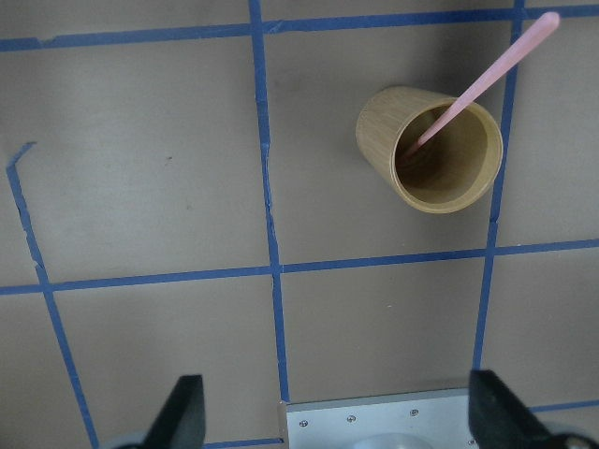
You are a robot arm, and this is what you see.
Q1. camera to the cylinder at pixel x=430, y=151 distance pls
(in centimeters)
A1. Roughly 40.9 cm

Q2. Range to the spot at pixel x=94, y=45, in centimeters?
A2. Roughly 37.9 cm

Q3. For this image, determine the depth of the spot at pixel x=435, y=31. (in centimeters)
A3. Roughly 39.3 cm

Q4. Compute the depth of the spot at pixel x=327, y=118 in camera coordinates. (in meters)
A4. Roughly 0.415 m

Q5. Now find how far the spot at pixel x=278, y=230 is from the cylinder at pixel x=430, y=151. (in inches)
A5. Roughly 6.8 in

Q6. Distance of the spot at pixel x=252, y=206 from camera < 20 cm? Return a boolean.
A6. False

